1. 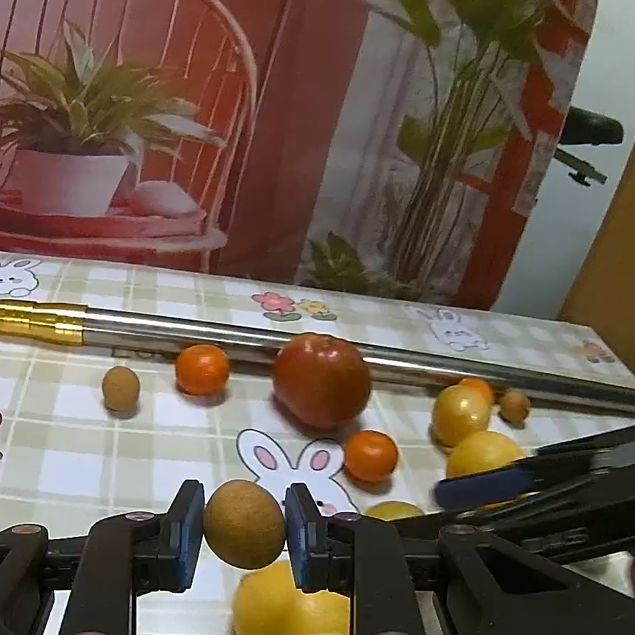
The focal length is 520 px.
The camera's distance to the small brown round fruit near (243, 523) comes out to 13.6 cm.
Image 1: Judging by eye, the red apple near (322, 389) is 32.5 cm from the camera.
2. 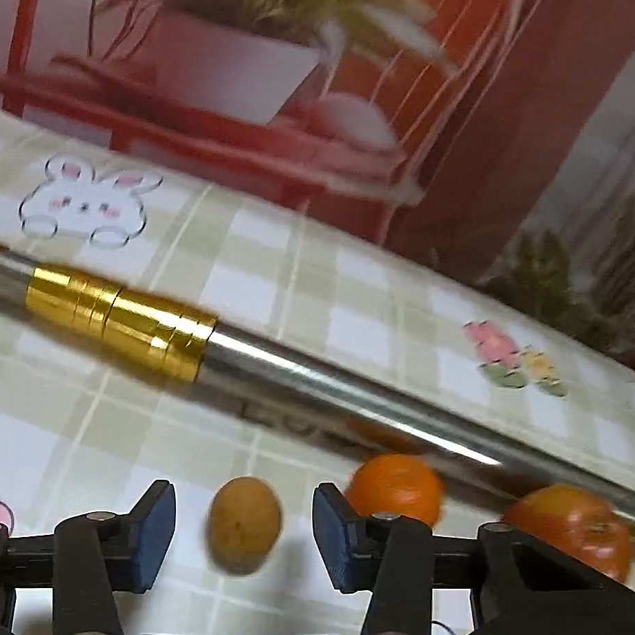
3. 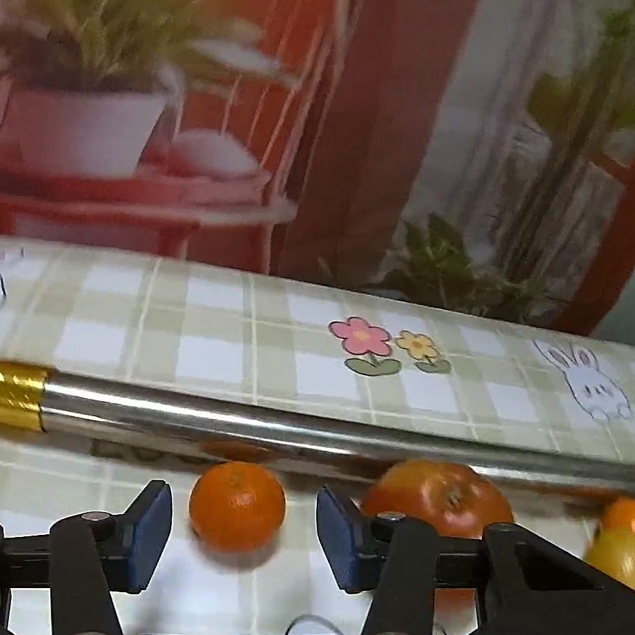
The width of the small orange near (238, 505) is 3.7 cm.
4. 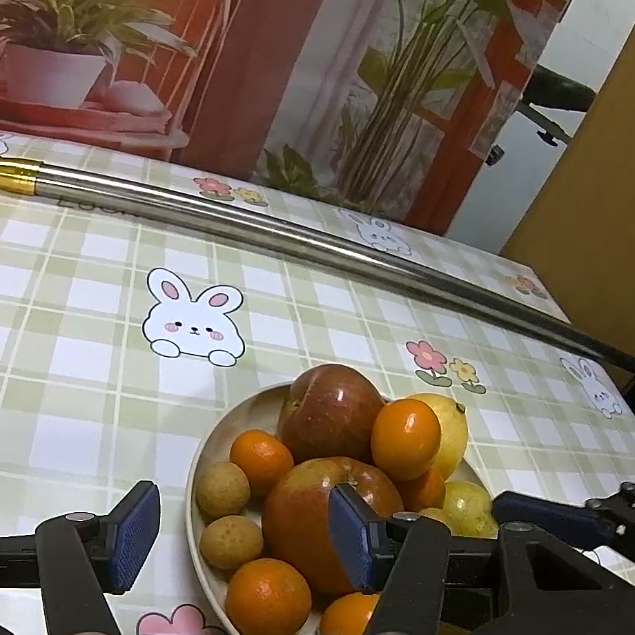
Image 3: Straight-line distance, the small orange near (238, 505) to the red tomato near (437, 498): 7.3 cm.
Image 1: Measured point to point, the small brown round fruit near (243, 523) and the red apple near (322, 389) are 19.8 cm apart.
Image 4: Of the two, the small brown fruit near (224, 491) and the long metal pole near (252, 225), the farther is the long metal pole.
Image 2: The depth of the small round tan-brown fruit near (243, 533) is 16.0 cm.
